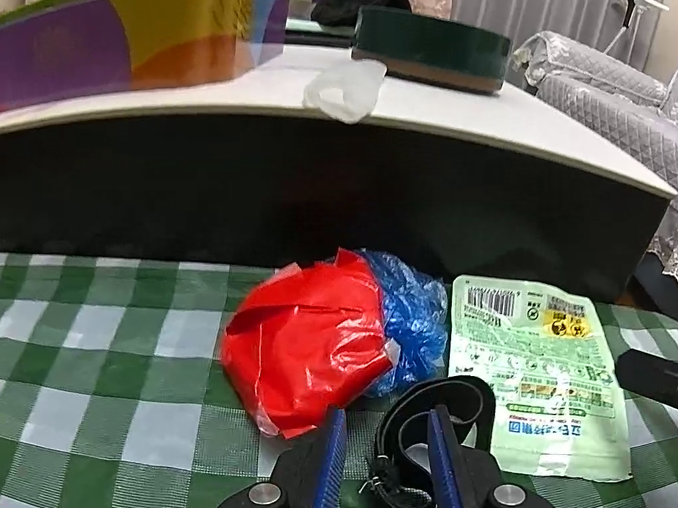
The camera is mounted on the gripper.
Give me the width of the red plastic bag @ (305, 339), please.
7 centimeters wide.
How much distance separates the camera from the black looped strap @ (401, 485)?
Roughly 13 centimeters from the viewpoint.
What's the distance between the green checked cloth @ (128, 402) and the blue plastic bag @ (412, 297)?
Roughly 14 centimeters in a straight line.
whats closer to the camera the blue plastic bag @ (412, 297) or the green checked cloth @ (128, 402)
The green checked cloth is nearer the lens.
